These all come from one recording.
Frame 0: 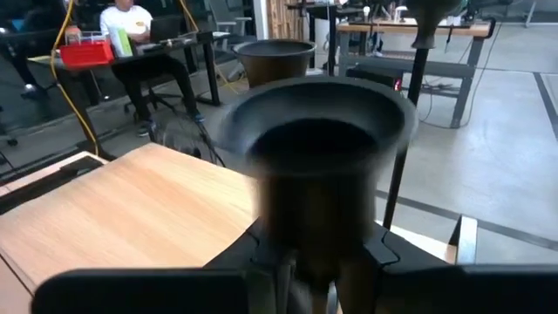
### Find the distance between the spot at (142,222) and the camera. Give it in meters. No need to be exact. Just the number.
0.3

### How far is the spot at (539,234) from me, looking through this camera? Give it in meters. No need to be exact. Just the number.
1.5

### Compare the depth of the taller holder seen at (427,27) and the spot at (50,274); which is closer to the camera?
taller holder seen at (427,27)

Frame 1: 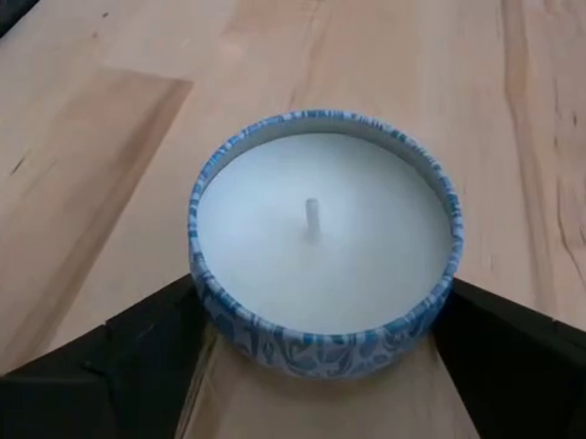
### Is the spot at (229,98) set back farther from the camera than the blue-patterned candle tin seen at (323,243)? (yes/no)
Yes.

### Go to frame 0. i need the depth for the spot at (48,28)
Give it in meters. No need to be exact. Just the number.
2.9

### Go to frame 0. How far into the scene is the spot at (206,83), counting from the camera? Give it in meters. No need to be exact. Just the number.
3.8

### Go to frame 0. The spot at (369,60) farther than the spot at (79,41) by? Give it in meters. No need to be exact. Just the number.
0.7

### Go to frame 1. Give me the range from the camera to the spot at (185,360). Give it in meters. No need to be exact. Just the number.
0.1

